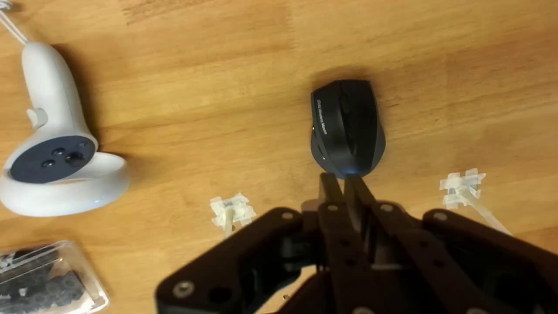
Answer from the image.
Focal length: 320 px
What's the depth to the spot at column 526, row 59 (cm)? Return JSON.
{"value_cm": 28.7}
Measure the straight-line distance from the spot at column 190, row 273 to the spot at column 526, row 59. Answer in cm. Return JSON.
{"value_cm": 33.8}
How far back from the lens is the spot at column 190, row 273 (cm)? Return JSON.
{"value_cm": 9.0}
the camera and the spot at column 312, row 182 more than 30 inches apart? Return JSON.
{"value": false}
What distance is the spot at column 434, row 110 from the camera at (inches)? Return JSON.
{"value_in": 12.1}
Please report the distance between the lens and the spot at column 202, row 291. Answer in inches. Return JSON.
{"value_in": 3.3}
